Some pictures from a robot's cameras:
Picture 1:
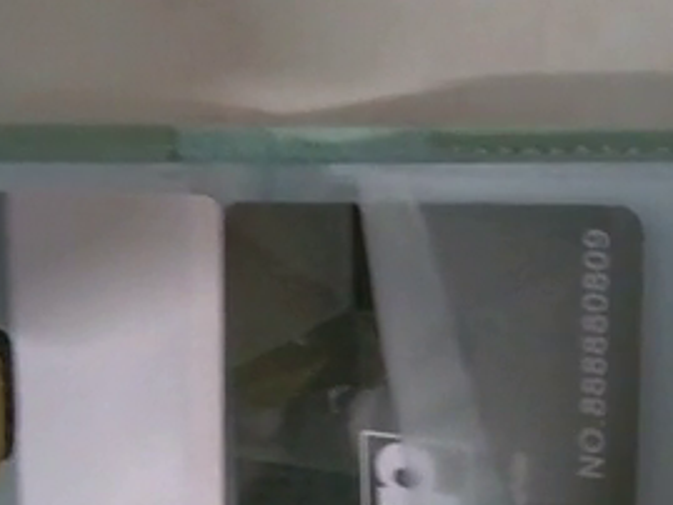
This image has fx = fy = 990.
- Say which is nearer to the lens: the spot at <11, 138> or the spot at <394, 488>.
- the spot at <394, 488>
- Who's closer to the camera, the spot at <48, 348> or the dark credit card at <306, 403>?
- the dark credit card at <306, 403>
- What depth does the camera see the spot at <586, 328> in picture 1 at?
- 10.4 cm
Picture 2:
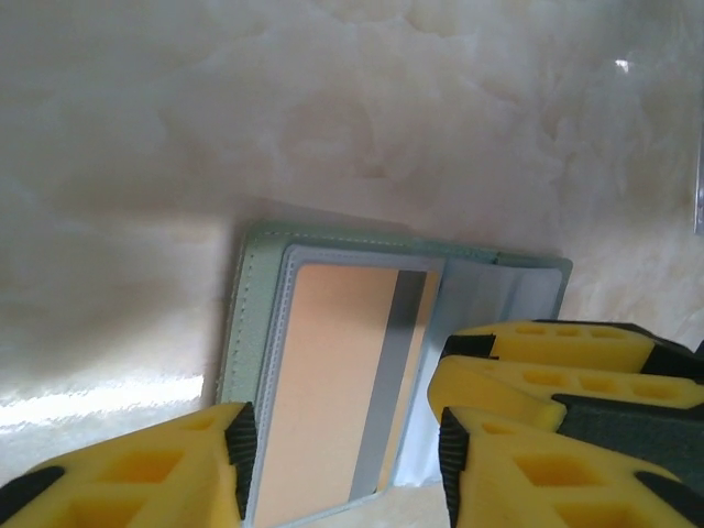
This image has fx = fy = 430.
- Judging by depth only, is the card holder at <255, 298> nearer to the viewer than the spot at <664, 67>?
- yes
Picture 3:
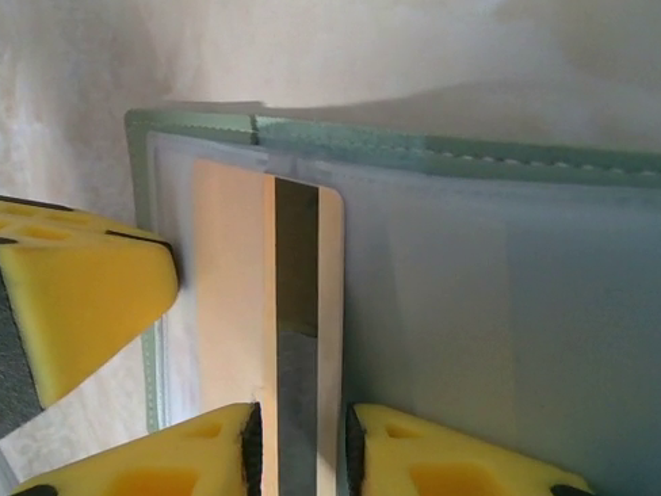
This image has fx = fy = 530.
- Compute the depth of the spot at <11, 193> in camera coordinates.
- 27.1 cm
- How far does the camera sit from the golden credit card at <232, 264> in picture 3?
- 11.5 cm
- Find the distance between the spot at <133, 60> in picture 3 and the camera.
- 14.1 cm
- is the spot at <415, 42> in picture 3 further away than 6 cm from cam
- yes
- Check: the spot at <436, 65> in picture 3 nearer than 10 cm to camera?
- yes
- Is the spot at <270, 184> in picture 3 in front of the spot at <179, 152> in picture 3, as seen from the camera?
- yes
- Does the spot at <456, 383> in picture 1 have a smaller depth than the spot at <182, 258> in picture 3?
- yes
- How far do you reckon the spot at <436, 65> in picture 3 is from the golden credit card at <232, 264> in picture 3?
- 6.1 cm
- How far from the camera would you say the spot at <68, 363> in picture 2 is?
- 10.1 cm
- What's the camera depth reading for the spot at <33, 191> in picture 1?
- 14.9 cm
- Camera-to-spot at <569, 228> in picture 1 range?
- 10.5 cm
